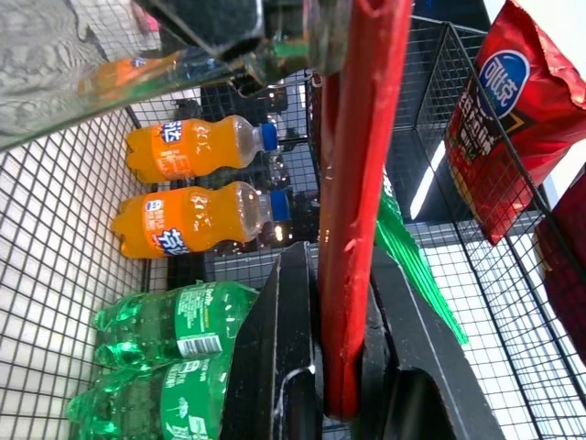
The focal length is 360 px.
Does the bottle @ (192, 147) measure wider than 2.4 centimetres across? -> yes
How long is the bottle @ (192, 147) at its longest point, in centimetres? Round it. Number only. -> 16
